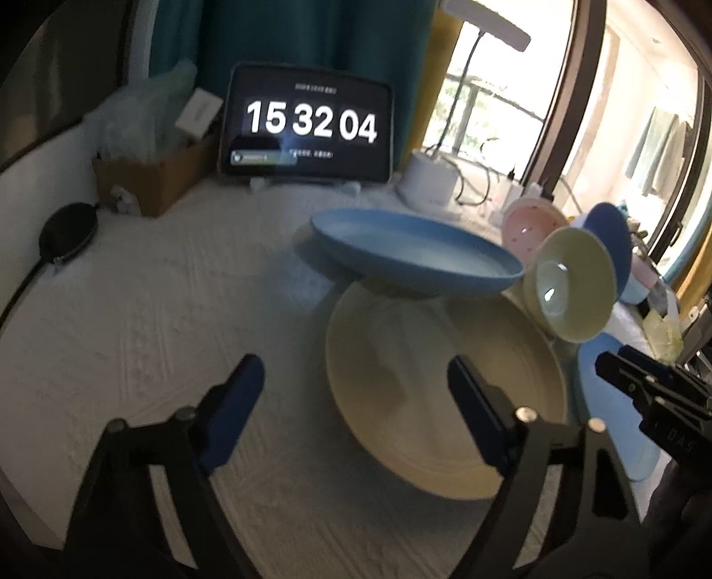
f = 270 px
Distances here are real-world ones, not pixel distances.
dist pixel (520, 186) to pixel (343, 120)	0.306m
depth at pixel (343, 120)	0.337m
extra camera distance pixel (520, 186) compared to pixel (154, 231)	0.150m
